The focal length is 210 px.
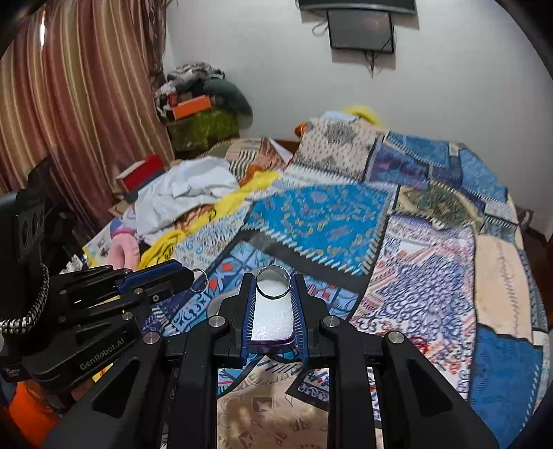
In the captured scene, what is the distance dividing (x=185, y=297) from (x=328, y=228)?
0.239 meters

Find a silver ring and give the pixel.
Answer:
(273, 283)

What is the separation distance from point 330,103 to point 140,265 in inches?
56.63

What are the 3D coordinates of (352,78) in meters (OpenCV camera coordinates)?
(0.532, -0.967, 1.045)

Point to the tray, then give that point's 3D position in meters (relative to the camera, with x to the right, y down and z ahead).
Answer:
[273,321], at (0.004, 0.095, 0.204)

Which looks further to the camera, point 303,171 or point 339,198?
point 303,171

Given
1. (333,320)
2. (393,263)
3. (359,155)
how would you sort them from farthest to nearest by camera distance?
(359,155)
(393,263)
(333,320)

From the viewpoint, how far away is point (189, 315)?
245 mm

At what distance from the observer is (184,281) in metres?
0.153

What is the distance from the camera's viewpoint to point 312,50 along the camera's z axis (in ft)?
3.348

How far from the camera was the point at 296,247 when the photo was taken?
31.0 centimetres

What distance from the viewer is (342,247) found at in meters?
0.300

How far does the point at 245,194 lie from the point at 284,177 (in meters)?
0.145

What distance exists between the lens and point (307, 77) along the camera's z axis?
3.878 feet

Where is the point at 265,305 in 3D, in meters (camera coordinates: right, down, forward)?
(-0.004, 0.083, 0.221)

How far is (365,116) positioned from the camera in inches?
46.56

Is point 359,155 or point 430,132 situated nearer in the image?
point 359,155

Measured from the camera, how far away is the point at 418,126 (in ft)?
3.359

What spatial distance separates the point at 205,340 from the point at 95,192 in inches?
67.39
